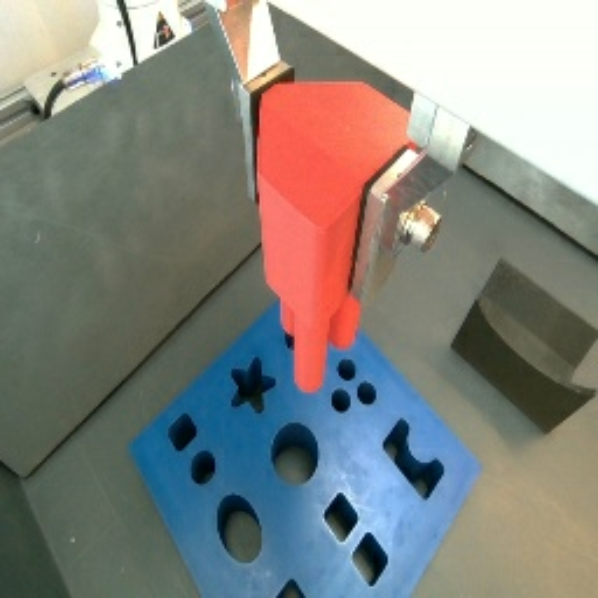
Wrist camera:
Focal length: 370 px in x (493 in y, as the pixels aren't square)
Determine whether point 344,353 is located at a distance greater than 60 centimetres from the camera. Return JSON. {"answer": false}
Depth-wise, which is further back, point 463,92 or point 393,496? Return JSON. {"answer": "point 393,496"}
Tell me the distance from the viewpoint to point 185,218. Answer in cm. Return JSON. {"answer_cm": 43.0}
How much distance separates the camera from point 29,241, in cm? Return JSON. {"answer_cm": 33.6}
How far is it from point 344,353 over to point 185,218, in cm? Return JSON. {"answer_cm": 21.9}
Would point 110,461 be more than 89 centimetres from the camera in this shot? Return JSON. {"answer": false}
